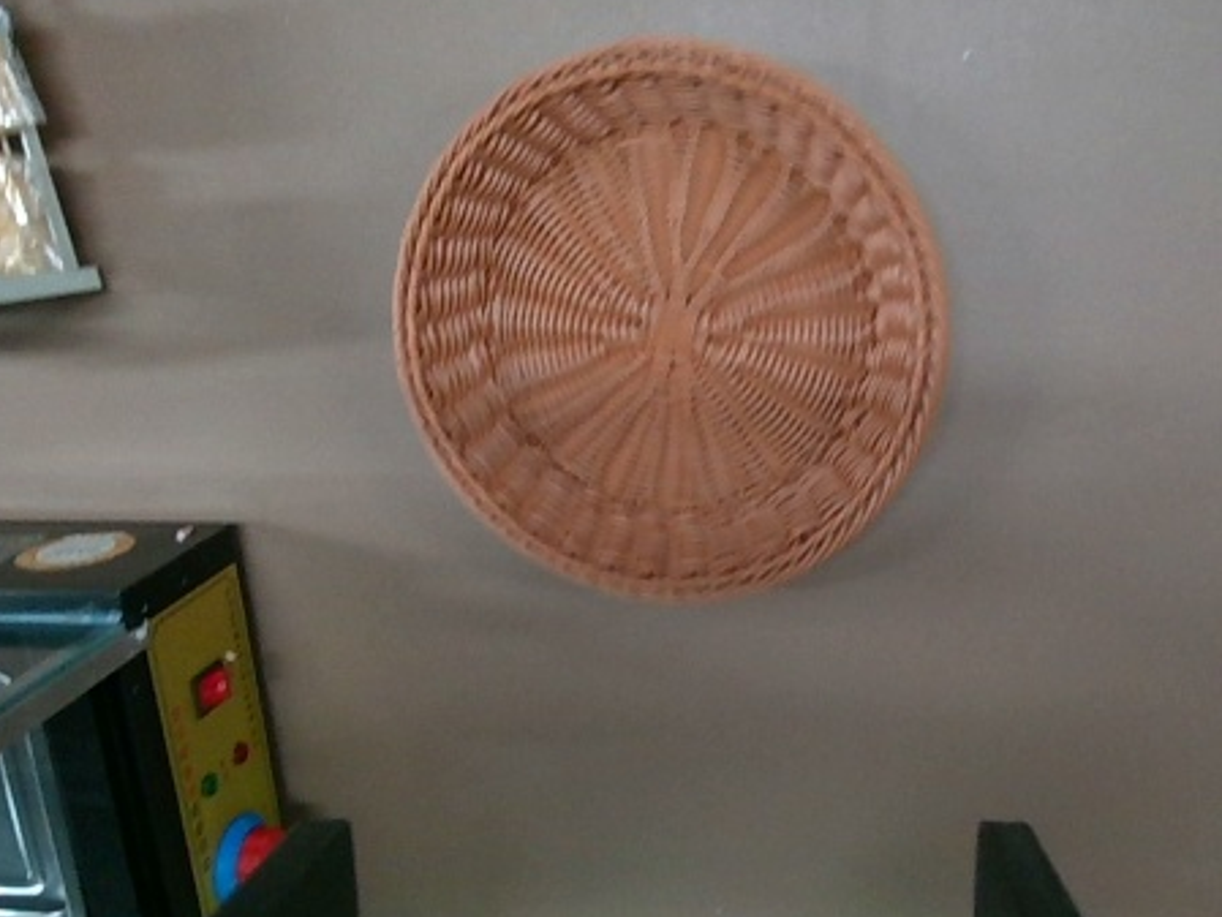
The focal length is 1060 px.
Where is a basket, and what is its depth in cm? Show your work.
Location: (670, 322)
Edge pixels: (393, 318), (948, 318)
Size in the image = 948 - 393 = 555 px
Actual size: about 29.1 cm
Distance from the camera = focal length * actual size / size in the image = 1060 * 29.1 / 555 = 55.6 cm
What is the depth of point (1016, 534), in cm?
63.0
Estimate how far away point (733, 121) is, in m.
0.549
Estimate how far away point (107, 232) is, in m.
0.613
